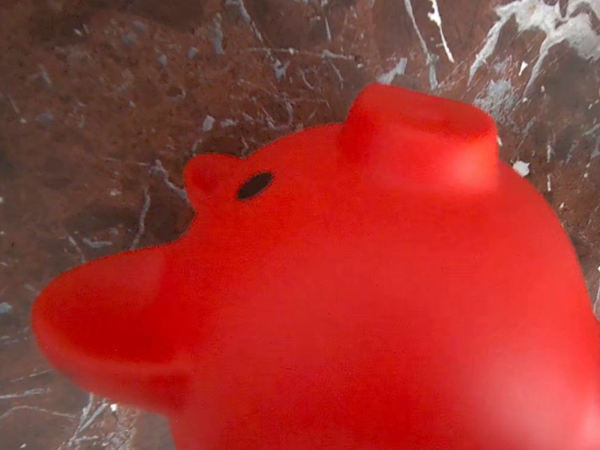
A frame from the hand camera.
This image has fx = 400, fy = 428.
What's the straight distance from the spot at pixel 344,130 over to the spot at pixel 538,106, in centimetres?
12.5
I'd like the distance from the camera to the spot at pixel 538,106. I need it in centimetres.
16.1
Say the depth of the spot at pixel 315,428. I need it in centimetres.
6.8
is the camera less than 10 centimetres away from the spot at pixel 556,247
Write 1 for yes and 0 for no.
1
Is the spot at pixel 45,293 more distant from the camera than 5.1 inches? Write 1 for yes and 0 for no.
0
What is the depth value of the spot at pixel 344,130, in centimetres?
8.1
